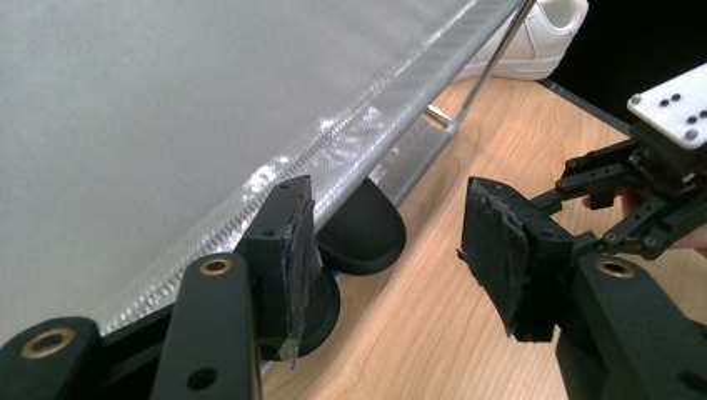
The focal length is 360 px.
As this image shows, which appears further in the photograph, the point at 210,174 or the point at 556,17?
the point at 556,17

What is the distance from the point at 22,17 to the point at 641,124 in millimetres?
359

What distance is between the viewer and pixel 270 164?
159 millimetres

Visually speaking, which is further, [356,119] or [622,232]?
[622,232]

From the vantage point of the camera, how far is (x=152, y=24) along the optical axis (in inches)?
7.01

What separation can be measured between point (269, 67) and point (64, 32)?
0.094m

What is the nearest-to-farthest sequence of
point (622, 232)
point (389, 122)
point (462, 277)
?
point (389, 122) < point (622, 232) < point (462, 277)

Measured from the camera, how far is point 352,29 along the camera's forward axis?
0.202 m

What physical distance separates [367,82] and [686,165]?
0.217 meters

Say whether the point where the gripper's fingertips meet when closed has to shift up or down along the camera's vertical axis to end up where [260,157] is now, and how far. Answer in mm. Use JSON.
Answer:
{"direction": "up", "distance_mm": 21}

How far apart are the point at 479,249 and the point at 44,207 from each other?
15.0cm

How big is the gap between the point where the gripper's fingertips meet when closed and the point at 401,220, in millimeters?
219

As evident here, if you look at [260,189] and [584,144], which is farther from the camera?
[584,144]

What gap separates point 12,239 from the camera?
124 millimetres

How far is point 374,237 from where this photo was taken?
310 mm

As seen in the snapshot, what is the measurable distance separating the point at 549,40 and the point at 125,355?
21.43 inches

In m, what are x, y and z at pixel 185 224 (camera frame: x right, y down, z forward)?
(-0.065, 0.009, 0.140)

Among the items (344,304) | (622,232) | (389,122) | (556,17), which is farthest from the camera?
(556,17)

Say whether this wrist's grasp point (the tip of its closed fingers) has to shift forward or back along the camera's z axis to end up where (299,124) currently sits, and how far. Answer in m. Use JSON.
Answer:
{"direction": "forward", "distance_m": 0.059}

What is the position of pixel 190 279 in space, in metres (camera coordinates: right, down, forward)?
(-0.030, 0.015, 0.067)

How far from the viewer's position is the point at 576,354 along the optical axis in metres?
0.068

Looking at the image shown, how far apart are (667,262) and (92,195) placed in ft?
1.699

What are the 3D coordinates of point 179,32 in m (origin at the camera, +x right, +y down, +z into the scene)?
(-0.087, -0.084, 0.179)

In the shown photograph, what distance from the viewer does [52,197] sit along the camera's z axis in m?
0.133

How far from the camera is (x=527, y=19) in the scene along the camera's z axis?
441 mm

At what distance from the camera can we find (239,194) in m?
0.150

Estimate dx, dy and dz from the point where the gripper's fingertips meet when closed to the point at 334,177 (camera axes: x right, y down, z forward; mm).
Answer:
(-18, -11, 34)
